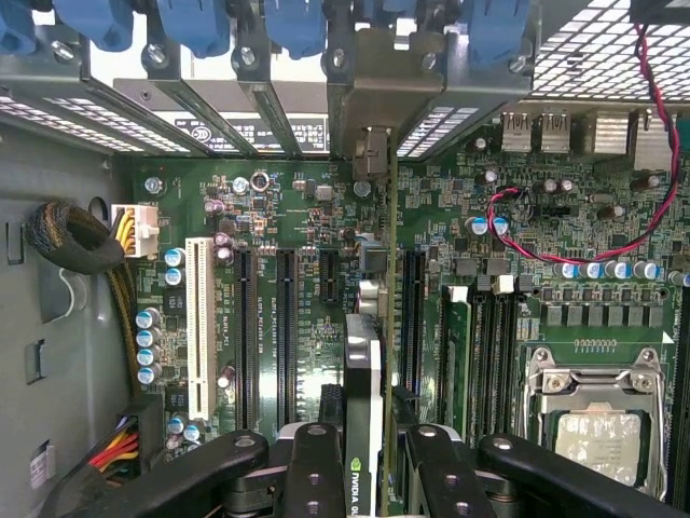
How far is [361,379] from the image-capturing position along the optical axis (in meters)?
0.136

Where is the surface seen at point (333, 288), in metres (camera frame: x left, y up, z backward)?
(0.005, -0.012, -0.207)

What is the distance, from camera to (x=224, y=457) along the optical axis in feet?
0.302

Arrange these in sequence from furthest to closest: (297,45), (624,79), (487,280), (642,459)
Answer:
(642,459)
(487,280)
(624,79)
(297,45)

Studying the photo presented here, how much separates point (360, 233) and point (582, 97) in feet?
0.356

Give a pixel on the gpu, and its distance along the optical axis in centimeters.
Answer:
(363,356), 13.8 centimeters

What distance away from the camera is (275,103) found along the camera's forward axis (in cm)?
11.6

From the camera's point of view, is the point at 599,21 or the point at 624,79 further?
the point at 624,79

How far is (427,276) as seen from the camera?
210 millimetres

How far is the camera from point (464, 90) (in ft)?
0.318

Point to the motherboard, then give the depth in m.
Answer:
(518,233), 0.208 m

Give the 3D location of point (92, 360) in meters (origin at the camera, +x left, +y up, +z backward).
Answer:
(0.110, -0.042, -0.183)

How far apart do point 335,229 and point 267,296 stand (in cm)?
4.7

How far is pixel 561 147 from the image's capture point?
0.190 m

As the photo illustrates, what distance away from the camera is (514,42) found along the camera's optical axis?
8.6 centimetres

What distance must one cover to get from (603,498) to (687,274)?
0.591 feet

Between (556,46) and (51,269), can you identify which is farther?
(51,269)

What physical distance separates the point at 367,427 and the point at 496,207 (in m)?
0.126

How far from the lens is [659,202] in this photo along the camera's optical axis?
0.210 m
